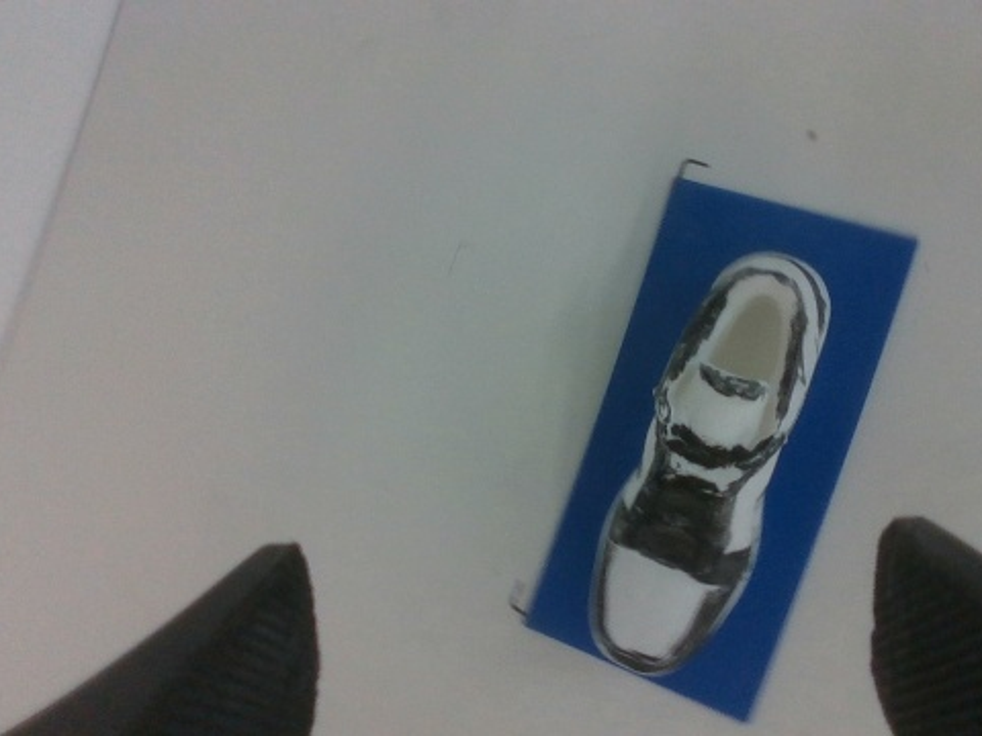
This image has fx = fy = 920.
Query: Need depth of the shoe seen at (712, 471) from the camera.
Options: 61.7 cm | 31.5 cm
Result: 31.5 cm
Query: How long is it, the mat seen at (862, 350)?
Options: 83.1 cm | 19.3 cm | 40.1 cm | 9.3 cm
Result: 19.3 cm
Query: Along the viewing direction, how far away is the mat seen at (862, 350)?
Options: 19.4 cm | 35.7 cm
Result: 35.7 cm
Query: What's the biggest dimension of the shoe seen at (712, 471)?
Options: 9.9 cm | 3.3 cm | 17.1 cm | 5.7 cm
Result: 17.1 cm
